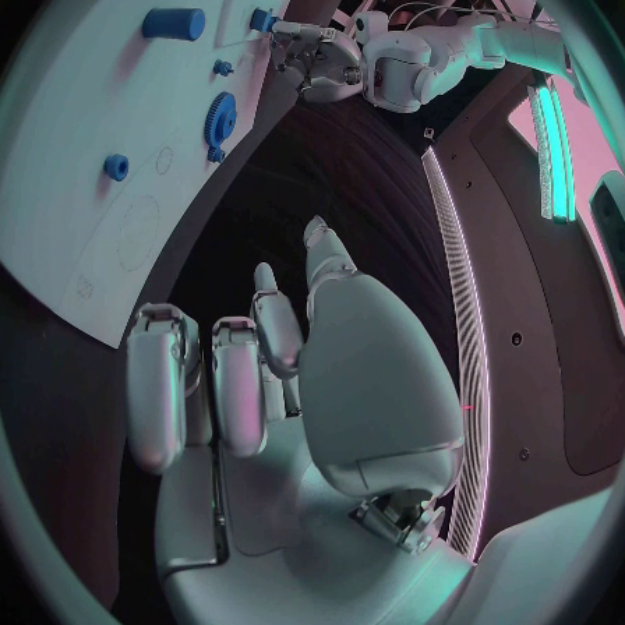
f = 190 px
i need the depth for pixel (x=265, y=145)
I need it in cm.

75.9 cm

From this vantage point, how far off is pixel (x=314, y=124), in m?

1.044 m

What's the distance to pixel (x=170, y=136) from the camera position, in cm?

11.7 cm

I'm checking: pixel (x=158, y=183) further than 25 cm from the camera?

no

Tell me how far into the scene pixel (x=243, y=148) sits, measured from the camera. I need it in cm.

33.7 cm

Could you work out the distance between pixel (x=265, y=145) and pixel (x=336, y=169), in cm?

44.1 cm

